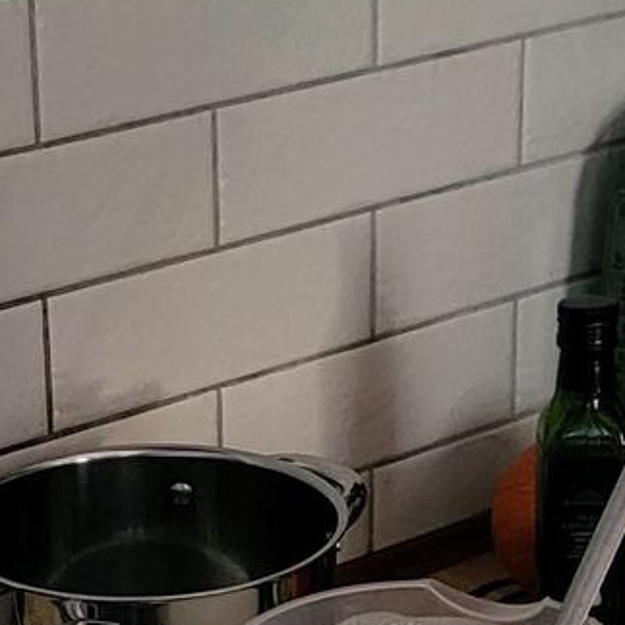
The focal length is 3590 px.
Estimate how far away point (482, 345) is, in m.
2.517
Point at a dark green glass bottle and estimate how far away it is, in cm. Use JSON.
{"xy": [583, 451], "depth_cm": 230.1}
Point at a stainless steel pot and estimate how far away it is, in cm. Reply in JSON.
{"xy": [124, 616], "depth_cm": 199.4}
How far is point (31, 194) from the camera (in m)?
2.211
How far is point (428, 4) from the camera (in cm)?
238.1
